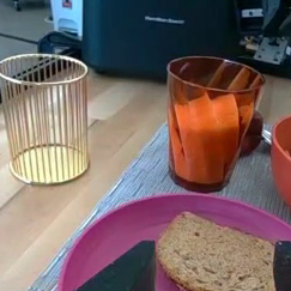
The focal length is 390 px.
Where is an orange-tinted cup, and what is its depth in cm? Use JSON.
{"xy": [210, 121], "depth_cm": 33.3}
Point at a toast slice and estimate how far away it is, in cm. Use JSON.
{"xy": [216, 258], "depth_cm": 28.4}
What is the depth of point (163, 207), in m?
0.325
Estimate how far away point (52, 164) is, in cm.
36.7
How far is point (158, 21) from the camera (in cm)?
56.2
